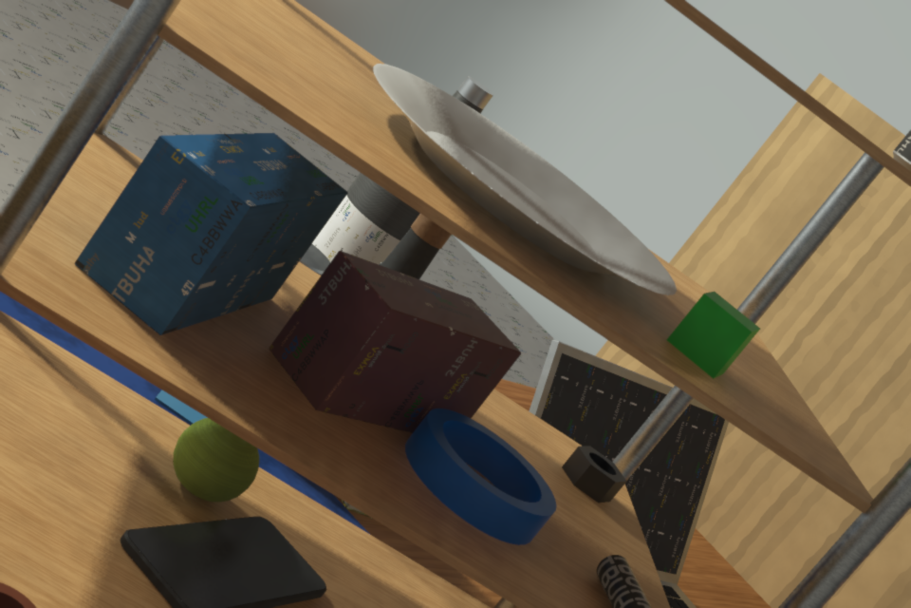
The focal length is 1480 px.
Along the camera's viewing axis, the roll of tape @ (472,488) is 87.0 cm out.
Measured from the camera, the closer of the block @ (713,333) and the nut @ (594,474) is the block.
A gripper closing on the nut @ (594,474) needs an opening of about 4.2 cm.
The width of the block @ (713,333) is 3.6 cm.
